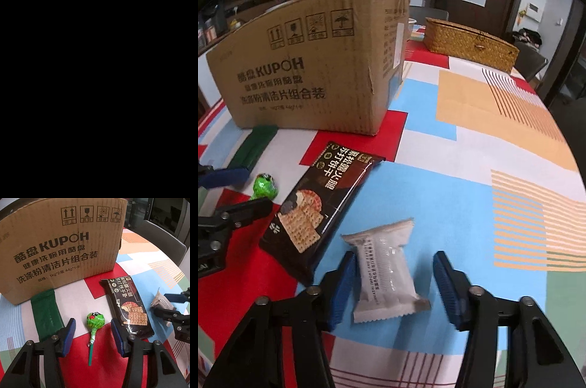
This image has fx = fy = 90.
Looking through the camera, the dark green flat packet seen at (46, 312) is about 12.4 cm away.
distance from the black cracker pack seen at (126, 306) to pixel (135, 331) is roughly 4.0 cm
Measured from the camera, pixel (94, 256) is 13.4 cm away.
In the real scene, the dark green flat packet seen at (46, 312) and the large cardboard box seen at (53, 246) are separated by 9.7 cm, point to point.
